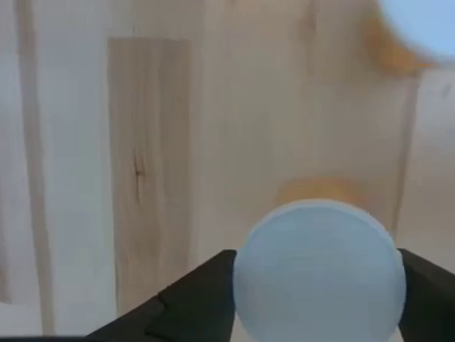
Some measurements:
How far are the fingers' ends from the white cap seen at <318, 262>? 0.6 in
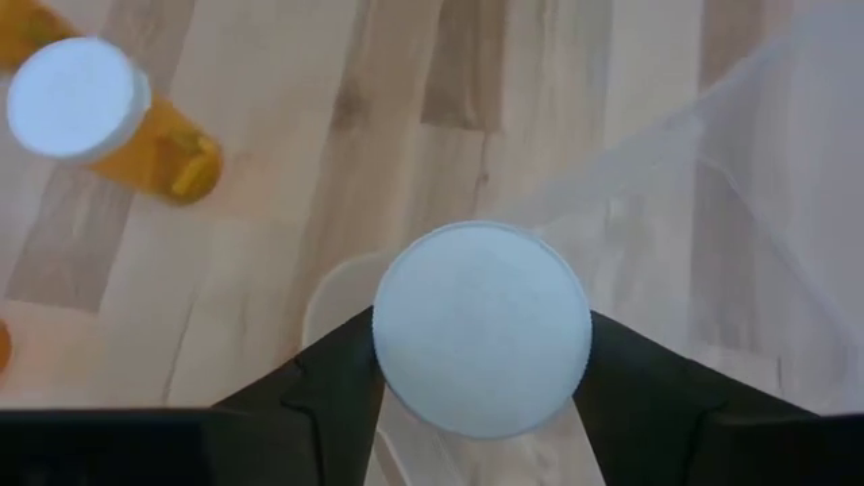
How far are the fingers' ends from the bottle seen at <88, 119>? 5.8 in
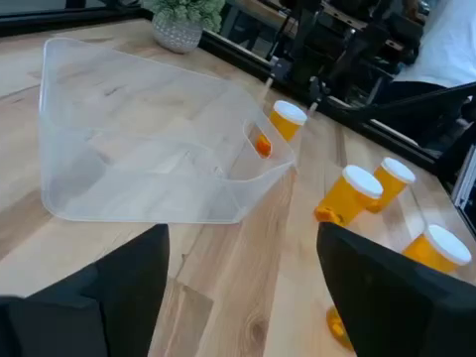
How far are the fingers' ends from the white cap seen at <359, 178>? 10.5 in
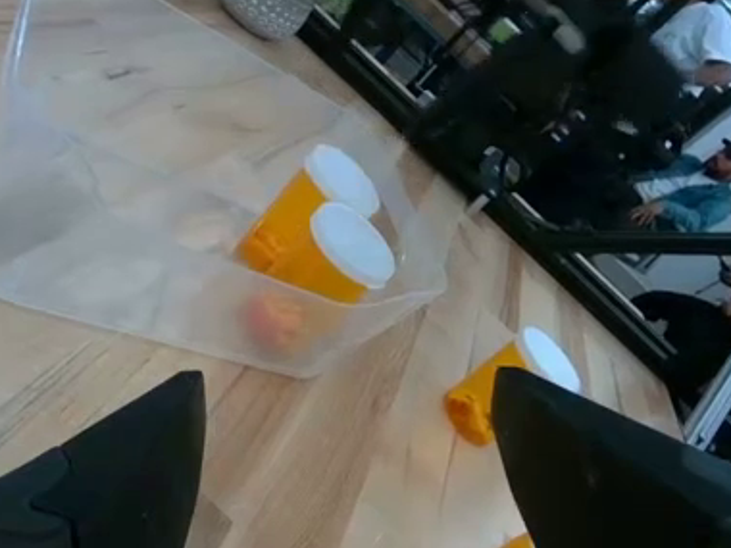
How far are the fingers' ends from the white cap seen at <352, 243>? 6.9 in
